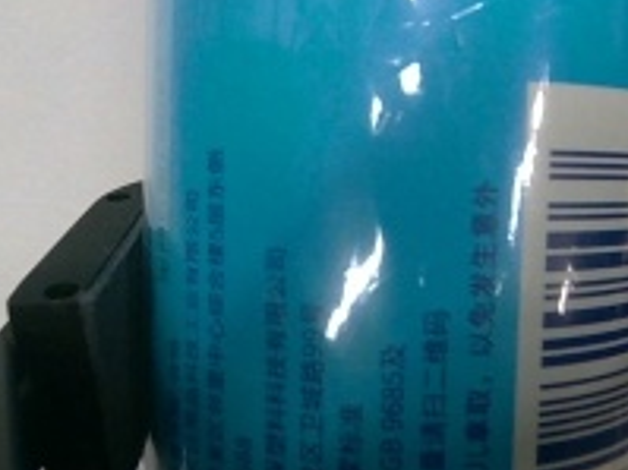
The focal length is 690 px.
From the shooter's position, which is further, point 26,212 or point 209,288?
point 26,212

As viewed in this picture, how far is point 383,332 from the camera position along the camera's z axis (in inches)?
2.63

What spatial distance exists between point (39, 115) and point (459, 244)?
5.14 inches

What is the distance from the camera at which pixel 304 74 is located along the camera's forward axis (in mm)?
67

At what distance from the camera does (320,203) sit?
2.66 inches

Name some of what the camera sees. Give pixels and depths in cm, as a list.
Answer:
- barcode (601, 323): 7.2 cm

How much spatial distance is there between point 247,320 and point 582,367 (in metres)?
0.036

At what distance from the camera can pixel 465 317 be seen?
0.067 metres

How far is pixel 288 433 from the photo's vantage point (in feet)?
0.229

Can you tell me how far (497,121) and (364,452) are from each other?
35 mm

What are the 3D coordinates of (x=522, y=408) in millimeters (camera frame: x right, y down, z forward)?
(21, 18, 69)

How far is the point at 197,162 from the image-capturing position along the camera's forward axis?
0.074 meters

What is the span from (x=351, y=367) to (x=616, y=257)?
0.031 m

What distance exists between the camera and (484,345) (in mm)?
67

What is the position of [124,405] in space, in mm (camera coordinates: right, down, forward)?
(-23, 21, 83)

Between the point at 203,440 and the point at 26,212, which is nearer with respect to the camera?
the point at 203,440

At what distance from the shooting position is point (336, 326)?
0.222 feet
